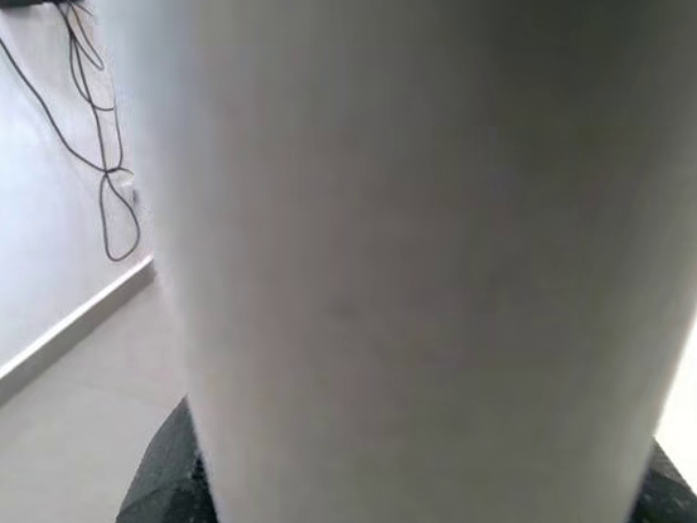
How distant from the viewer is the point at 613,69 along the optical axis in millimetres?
48

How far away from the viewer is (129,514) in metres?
0.065

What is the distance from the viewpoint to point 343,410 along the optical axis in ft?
0.172

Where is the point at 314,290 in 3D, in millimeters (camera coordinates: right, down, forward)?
(-3, 3, 51)

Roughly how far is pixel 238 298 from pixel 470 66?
3.2cm

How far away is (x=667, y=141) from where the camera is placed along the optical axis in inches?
1.90

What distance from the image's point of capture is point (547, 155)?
48 mm

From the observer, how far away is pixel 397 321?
0.051 meters

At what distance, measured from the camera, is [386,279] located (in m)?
0.050

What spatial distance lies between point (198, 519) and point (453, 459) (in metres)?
0.032

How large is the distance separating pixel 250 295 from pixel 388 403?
0.058 ft

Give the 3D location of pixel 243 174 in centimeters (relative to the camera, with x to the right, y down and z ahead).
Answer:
(-1.0, -0.9, 5.1)

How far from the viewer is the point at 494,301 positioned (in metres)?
0.050
